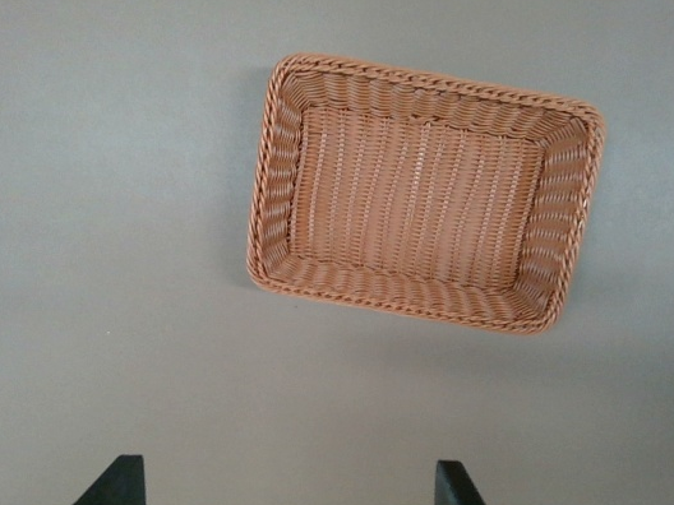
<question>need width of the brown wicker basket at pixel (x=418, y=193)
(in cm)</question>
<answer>24.2 cm</answer>
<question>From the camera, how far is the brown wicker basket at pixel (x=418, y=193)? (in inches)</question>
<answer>22.2 in</answer>
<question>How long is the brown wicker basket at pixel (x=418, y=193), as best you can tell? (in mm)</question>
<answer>343 mm</answer>
